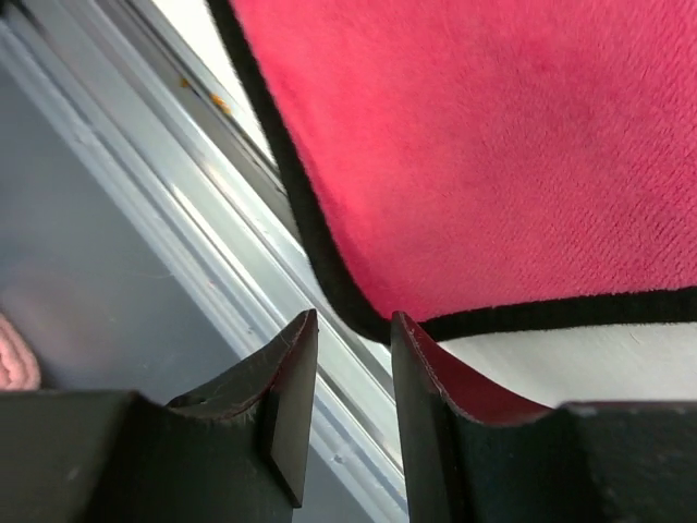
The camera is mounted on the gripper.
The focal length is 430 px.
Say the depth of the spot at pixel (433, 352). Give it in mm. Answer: 104
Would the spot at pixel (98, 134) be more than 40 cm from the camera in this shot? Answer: no
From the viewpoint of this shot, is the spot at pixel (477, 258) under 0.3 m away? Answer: yes
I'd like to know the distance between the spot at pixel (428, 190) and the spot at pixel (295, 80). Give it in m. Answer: 0.070
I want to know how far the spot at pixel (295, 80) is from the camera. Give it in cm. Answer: 17.0
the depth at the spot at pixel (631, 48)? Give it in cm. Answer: 11.3
